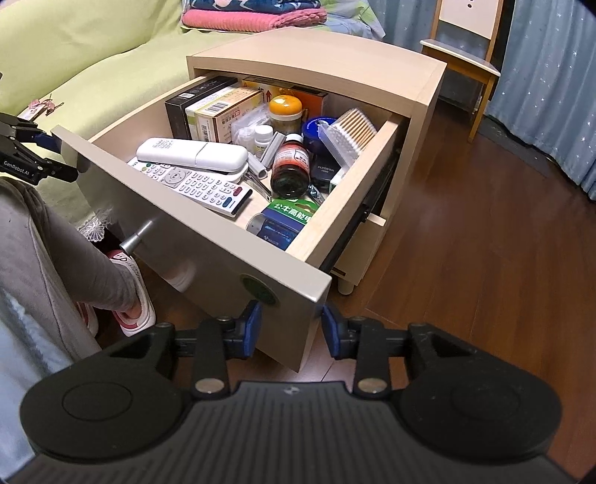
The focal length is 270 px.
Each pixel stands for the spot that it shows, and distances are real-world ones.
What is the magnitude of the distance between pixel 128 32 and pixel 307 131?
1083 millimetres

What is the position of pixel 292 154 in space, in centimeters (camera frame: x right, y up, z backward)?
(-0.3, 10.1, -32.8)

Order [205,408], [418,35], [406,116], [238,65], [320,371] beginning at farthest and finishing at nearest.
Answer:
1. [418,35]
2. [320,371]
3. [238,65]
4. [406,116]
5. [205,408]

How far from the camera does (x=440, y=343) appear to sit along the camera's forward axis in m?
0.075

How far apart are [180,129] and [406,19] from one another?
5.621ft

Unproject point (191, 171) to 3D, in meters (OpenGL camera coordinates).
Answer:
(-0.138, 0.088, -0.350)

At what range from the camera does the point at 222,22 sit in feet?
2.689

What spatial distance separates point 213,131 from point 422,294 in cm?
62.9

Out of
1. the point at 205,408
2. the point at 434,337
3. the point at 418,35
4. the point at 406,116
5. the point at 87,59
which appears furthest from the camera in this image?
the point at 418,35

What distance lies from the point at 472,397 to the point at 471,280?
0.818 m

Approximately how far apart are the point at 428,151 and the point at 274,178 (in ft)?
3.382

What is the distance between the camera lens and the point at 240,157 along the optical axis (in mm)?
342

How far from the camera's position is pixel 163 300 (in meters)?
0.703

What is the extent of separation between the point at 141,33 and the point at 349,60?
1.058 meters

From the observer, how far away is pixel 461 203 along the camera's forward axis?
903 millimetres

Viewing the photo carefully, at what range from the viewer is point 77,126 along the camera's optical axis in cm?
40.7

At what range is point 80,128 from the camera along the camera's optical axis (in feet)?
1.349

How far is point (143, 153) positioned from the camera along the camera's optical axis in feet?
1.173

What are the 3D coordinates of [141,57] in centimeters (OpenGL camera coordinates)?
(-48.1, 56.7, -64.7)

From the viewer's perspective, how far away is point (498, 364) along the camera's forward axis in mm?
54

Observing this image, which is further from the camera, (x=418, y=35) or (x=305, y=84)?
(x=418, y=35)

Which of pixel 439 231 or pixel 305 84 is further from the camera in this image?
pixel 439 231
